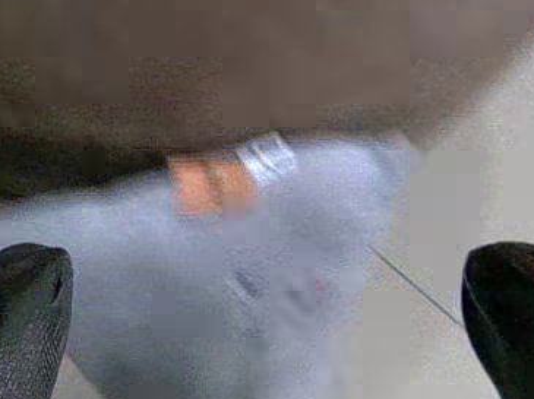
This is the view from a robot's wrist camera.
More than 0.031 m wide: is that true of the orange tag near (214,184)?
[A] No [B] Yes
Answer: B
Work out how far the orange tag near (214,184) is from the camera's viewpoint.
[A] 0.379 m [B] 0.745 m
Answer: A
